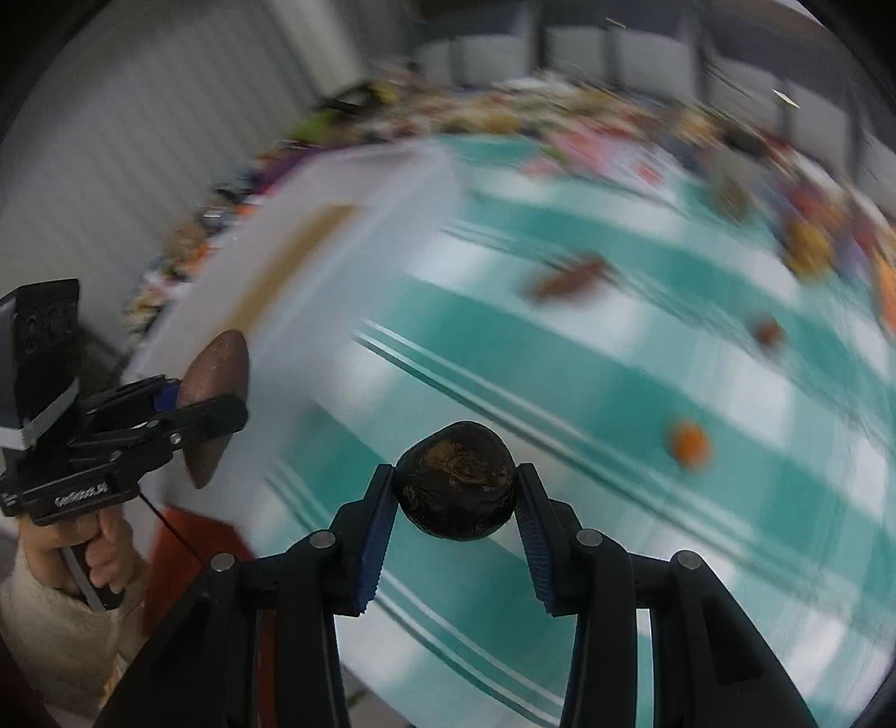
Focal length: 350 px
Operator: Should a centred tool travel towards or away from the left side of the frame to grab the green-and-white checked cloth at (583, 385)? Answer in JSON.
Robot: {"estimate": "away from"}
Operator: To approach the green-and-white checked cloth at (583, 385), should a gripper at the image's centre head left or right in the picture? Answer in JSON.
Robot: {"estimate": "right"}
